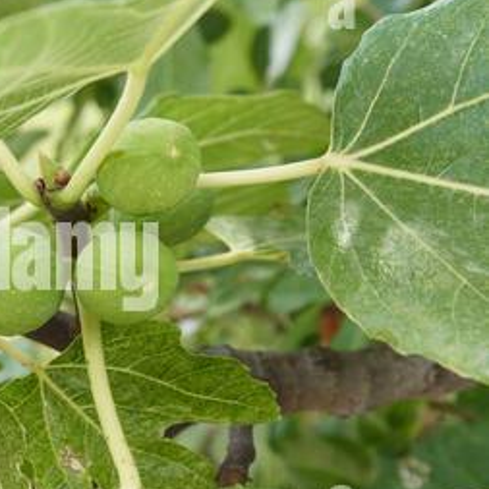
**How far does the fig cluster located at (33, 254) sit from the fig tree branch located at (319, 375)? Use a full sentence.**
The fig tree branch located at (319, 375) and the fig cluster located at (33, 254) are 21 cm apart.

**Between the unripe fig located at (8, 281) and the fig tree branch located at (319, 375), which is at greater depth? Use a full sentence.**
Measured from the camera, the farther of the unripe fig located at (8, 281) and the fig tree branch located at (319, 375) is the fig tree branch.

**I want to know how far the fig cluster located at (33, 254) is from the camera. Use a full sentence.**
The estimated depth of the fig cluster located at (33, 254) from the camera is 62 cm.

